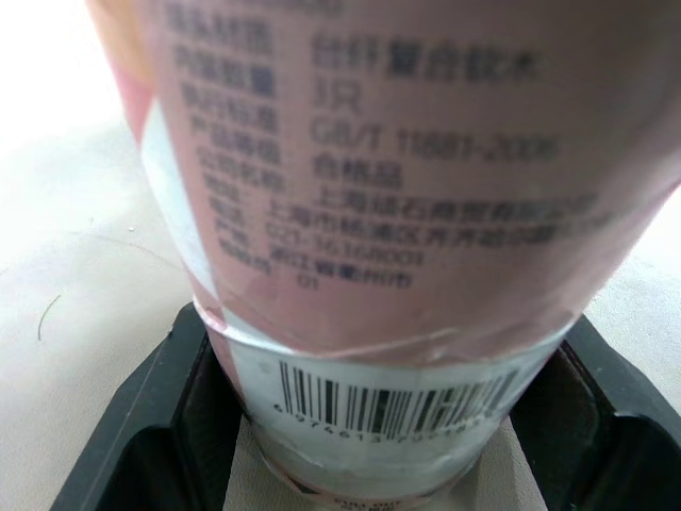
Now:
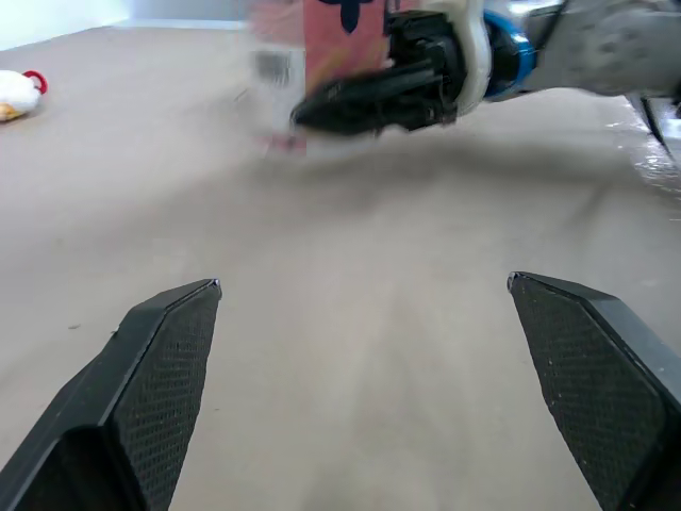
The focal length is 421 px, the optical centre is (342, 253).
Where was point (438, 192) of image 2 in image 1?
hidden
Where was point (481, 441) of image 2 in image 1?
out of view
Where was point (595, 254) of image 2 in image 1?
out of view
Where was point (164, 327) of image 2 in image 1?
on the gripper
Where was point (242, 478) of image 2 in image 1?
out of view
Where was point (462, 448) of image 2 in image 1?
out of view
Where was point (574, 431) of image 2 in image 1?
on the gripper
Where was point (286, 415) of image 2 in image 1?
out of view
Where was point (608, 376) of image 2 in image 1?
on the gripper
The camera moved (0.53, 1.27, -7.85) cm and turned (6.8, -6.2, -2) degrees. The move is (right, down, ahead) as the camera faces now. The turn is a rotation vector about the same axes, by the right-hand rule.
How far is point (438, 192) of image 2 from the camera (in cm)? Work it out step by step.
Same point in image 1: hidden, so can't triangulate
Depth by eye ≈ 24.6 cm
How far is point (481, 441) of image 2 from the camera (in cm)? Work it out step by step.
Same point in image 1: out of view, so can't triangulate
Depth by eye ≈ 12.4 cm
